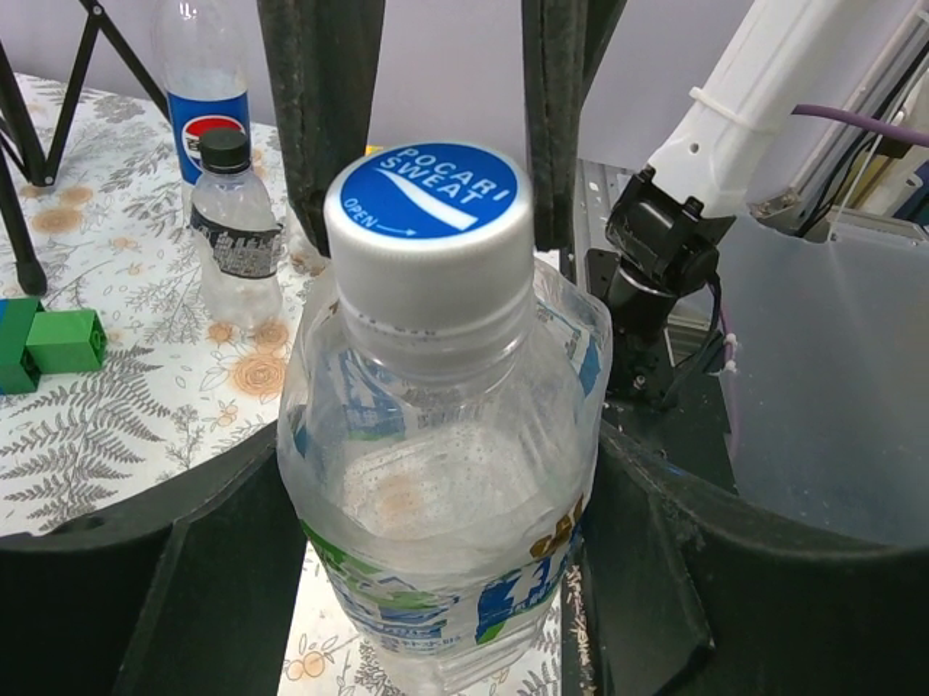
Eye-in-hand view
Before I do anything, I need to know how wide the cap @ [427, 218] is. Answer in inches.
Answer: Best guess: 1.1 inches.
Is it the green block @ [66, 341] or the Pocari Sweat bottle @ [450, 366] that's closer to the camera?
Answer: The Pocari Sweat bottle.
Let me know the depth of the cap @ [427, 218]. Answer in inches.
Answer: 2.8 inches, roughly.
